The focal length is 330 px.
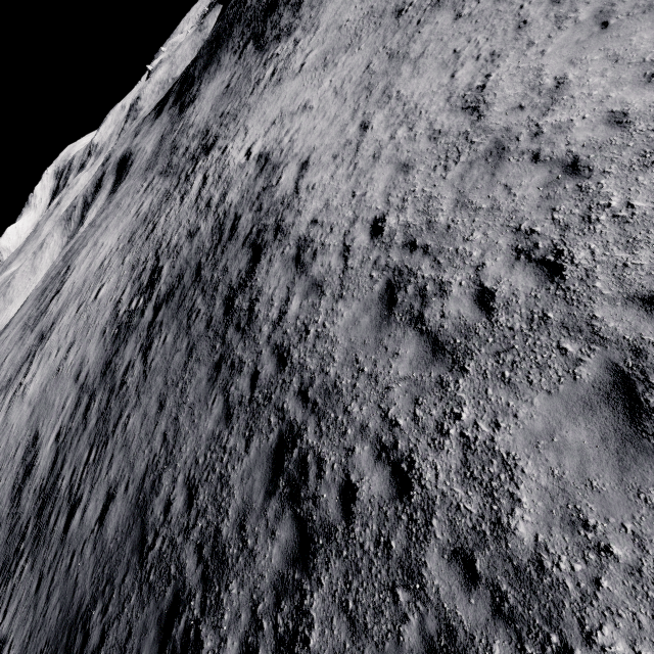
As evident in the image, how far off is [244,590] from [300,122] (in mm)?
18219

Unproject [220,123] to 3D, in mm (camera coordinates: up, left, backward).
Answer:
(17778, 9312, -28516)

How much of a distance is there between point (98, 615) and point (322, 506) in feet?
26.5

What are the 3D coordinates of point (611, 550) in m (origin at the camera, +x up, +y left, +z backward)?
(-2.36, -3.00, -3.45)

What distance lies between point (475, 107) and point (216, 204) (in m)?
13.4

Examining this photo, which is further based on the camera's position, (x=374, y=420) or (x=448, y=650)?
(x=374, y=420)

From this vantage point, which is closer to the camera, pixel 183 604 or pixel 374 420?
pixel 374 420

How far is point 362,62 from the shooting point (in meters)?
15.4

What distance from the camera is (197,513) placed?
7797mm

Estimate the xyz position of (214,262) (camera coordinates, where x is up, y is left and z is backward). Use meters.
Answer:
(2.76, 4.81, -13.93)

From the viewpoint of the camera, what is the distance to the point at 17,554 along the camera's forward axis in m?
14.2

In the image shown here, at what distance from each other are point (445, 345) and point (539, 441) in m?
1.99

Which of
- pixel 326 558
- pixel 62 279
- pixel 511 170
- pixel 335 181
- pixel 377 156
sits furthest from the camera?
pixel 62 279

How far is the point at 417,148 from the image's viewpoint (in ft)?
30.0

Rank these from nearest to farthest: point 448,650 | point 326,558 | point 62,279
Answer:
point 448,650
point 326,558
point 62,279

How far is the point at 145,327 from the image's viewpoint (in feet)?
50.8

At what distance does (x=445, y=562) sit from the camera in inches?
169

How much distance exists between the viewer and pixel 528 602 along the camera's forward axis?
365cm

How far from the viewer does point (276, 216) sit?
40.6 feet

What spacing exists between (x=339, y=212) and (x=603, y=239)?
6556 mm

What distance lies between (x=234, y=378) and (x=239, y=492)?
9.98 ft

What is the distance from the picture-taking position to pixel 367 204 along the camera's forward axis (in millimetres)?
9188

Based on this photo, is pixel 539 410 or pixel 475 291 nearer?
pixel 539 410
